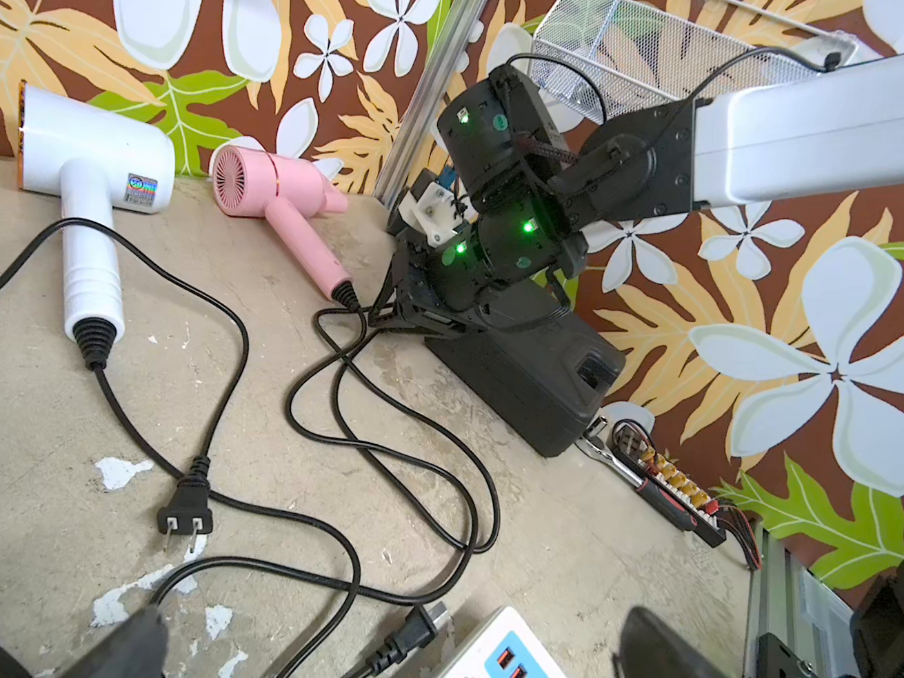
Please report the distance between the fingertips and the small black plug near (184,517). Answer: About 7.6 inches
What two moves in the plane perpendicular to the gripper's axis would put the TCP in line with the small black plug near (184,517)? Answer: Left by 4.5 inches, then down by 3.5 inches
